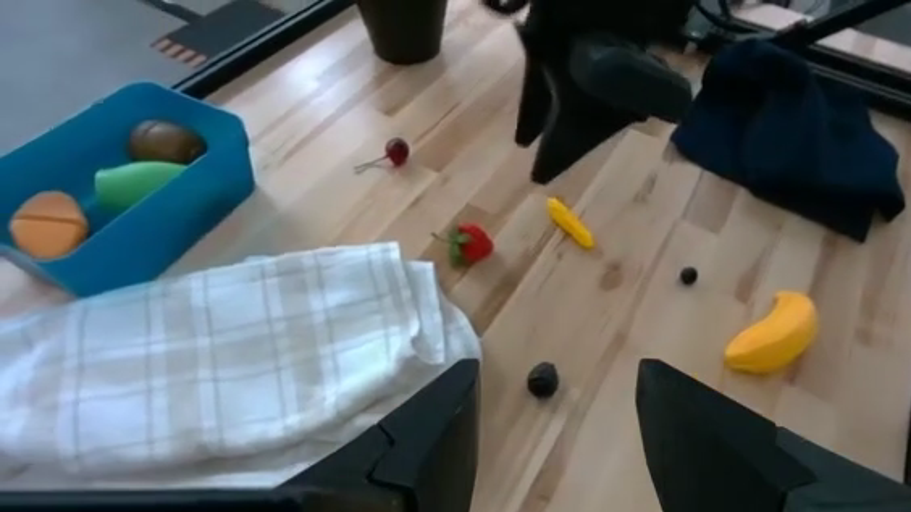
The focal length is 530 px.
<question>Suppose the picture is mirrored left-to-right. Is the strawberry seen at column 472, row 247 then to the right or left of the banana seen at column 769, row 344?</question>
<answer>right</answer>
<question>If you walked around to the far side and faced the camera, would the strawberry seen at column 472, row 247 be on your left or right relative to the banana seen at column 769, row 344?</question>
<answer>right</answer>
